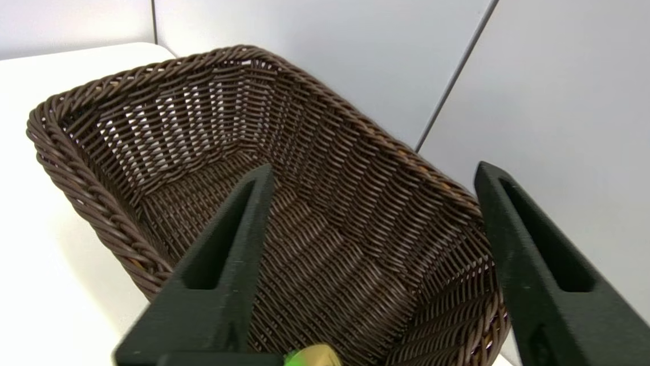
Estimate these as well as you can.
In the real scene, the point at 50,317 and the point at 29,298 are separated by 2.1 cm, point to point.
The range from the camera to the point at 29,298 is 25.0 cm.
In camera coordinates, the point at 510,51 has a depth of 20.7 cm.
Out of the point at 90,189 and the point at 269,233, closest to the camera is the point at 90,189.
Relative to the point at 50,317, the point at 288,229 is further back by 7.8 cm.
